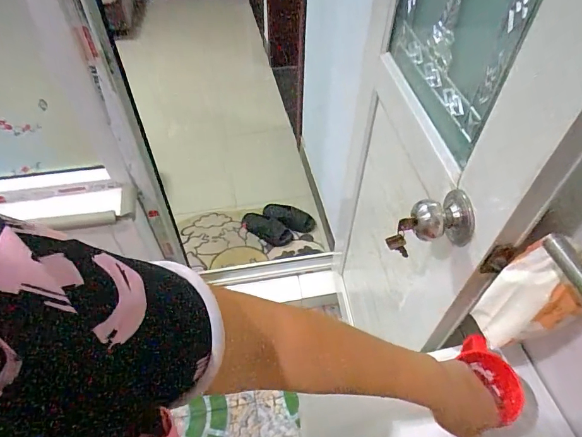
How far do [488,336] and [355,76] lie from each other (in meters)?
0.817

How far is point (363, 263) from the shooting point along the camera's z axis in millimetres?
1369

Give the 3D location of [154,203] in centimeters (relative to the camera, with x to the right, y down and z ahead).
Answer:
(-36.4, -4.0, 103.4)

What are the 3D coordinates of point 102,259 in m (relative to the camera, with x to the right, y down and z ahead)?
(-0.112, 0.025, 0.229)

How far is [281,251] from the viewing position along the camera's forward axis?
1.676m

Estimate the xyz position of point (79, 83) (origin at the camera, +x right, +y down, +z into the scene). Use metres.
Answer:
(-0.418, -0.268, 0.764)

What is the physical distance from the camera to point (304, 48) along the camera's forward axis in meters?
1.054

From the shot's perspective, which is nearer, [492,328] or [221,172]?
[492,328]

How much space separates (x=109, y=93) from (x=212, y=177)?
3.386ft

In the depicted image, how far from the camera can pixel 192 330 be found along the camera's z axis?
27.0 cm

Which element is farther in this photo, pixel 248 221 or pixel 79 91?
pixel 248 221

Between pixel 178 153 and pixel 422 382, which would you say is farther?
pixel 178 153

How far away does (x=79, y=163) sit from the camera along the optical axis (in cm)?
92.3

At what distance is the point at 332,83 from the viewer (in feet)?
3.807

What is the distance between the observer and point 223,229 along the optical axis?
172.5 centimetres

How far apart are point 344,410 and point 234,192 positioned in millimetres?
1007

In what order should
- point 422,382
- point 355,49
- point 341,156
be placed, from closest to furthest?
point 422,382 → point 355,49 → point 341,156

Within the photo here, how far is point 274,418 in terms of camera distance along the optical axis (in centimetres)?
120.6

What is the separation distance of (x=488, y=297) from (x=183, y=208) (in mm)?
1502

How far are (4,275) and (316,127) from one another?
1.299 m

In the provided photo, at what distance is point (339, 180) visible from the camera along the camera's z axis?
1578 mm

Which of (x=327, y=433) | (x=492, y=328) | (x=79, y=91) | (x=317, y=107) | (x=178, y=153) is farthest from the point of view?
(x=178, y=153)

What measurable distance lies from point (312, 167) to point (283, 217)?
0.264m
